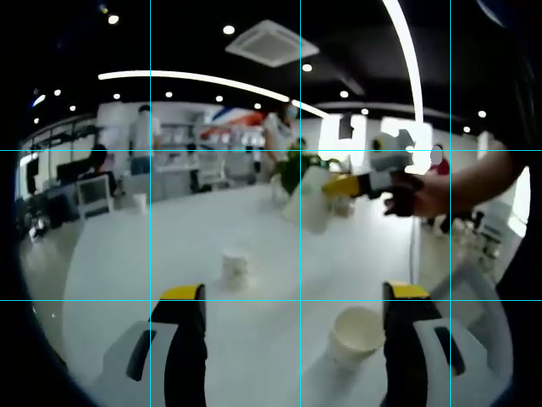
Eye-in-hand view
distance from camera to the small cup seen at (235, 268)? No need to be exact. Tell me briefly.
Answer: Maybe 0.34 metres.
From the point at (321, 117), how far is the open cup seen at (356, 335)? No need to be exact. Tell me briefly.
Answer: Roughly 6.30 metres in a straight line.
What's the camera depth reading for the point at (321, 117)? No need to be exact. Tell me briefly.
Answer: I'd say 5.50 metres.
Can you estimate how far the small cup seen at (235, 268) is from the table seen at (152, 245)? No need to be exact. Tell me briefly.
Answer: I get 0.34 metres.
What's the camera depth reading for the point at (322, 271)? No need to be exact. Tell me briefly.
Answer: It's roughly 0.44 metres from the lens.
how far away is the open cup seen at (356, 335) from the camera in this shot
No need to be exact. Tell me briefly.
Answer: Close to 0.17 metres.
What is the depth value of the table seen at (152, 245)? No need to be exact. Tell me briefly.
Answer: Maybe 0.44 metres.
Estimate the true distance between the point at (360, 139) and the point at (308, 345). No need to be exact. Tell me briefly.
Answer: Looks like 5.60 metres.
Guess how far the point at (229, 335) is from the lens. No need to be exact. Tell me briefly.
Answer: Depth: 0.24 metres.
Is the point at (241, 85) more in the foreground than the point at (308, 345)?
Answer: no
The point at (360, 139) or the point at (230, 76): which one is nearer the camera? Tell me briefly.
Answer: The point at (230, 76), I think.
